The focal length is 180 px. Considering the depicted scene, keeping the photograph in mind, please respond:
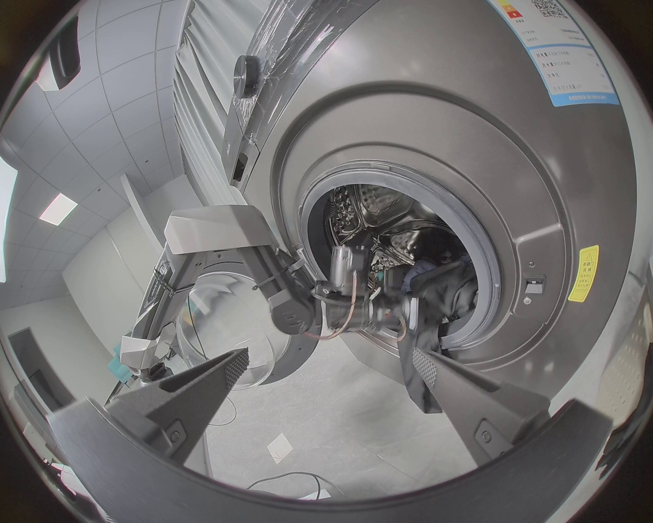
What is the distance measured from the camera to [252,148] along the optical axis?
0.25 m

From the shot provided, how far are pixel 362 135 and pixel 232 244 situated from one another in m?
0.20

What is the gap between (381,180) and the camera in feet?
0.51

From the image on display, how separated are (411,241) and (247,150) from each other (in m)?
0.54

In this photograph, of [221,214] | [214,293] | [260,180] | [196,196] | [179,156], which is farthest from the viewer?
[196,196]

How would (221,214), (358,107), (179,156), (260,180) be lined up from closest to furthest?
(358,107) → (221,214) → (260,180) → (179,156)

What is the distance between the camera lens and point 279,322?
9.58 inches

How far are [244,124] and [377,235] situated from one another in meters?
0.51

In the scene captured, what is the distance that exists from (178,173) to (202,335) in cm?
451.5

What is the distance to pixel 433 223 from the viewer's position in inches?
16.93

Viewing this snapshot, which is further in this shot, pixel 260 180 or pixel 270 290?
pixel 260 180

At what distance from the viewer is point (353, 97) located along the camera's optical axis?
0.12m

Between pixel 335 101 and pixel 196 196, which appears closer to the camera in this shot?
pixel 335 101

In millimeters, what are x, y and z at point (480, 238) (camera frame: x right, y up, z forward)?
(128, 18, 119)

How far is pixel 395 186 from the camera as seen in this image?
150 millimetres

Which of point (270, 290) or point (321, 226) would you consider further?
point (321, 226)

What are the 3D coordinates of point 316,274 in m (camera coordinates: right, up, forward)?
(-0.024, -0.033, 0.398)

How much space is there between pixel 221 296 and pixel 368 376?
0.56 m

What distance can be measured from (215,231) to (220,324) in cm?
29.8

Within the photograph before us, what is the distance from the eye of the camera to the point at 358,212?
0.58m

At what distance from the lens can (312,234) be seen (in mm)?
328

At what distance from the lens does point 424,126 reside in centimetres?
10.1

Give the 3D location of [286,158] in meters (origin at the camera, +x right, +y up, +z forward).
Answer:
(-0.058, 0.147, 0.229)
